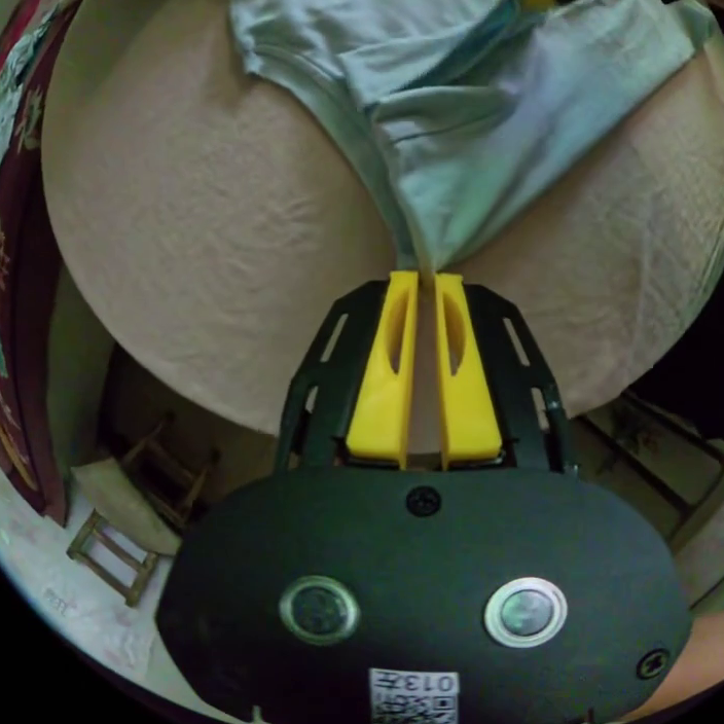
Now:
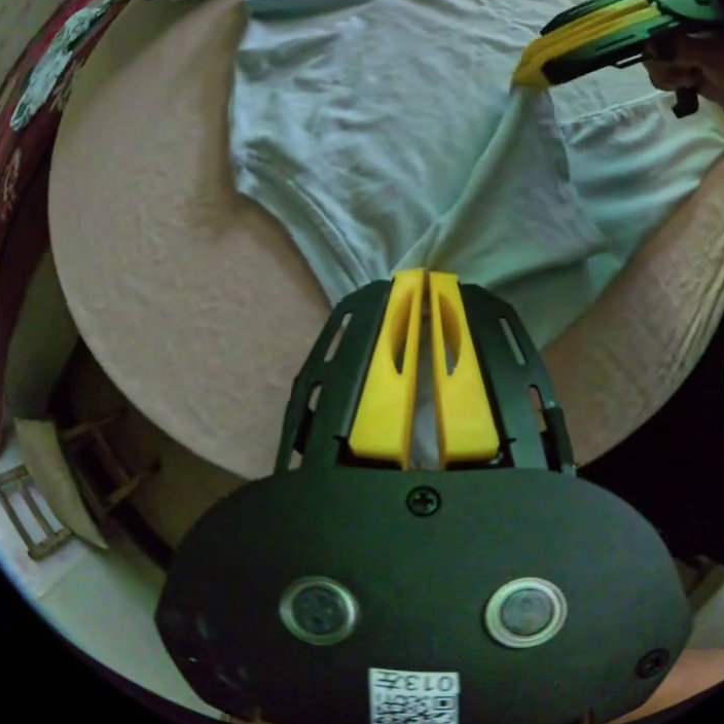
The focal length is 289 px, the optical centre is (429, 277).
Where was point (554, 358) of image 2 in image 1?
[622, 298]
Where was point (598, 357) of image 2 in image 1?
[649, 292]
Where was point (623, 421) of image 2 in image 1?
[666, 339]
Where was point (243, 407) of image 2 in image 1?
hidden
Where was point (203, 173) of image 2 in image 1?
[280, 182]
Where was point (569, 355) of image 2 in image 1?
[631, 294]
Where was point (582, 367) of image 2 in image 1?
[640, 302]
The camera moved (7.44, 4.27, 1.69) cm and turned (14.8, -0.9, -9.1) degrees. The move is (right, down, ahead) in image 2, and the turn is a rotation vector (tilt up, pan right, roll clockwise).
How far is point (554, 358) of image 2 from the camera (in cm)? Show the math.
Match in image 1: (622, 298)
Lens distortion: too large to triangulate
Estimated depth ≈ 17.9 cm
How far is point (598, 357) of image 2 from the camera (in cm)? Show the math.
Match in image 1: (649, 292)
Lens distortion: too large to triangulate
Estimated depth ≈ 18.5 cm
